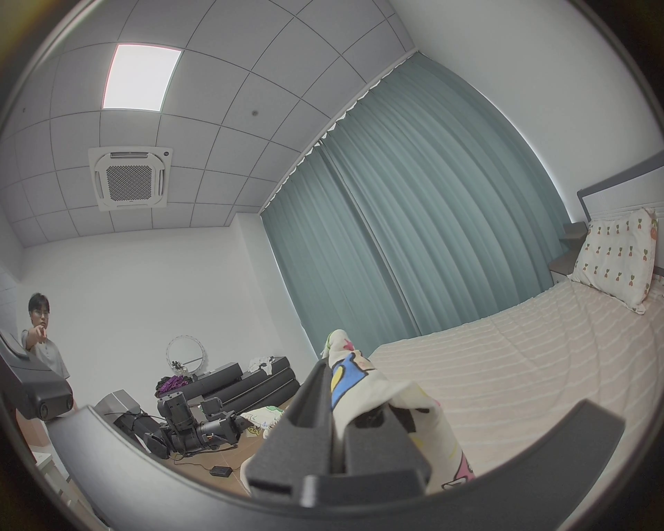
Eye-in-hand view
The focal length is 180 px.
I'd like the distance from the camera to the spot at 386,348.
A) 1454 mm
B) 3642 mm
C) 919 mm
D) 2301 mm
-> A
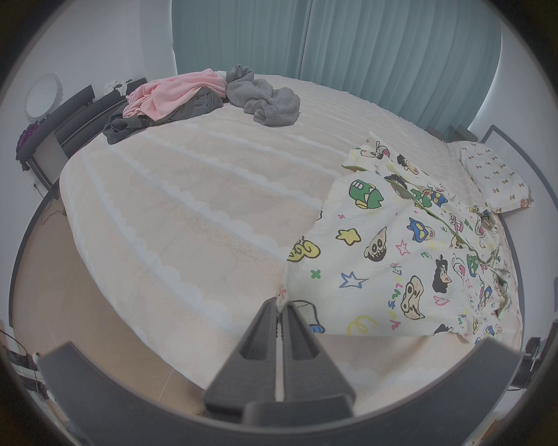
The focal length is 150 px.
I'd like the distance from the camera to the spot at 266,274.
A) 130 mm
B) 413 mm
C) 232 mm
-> A
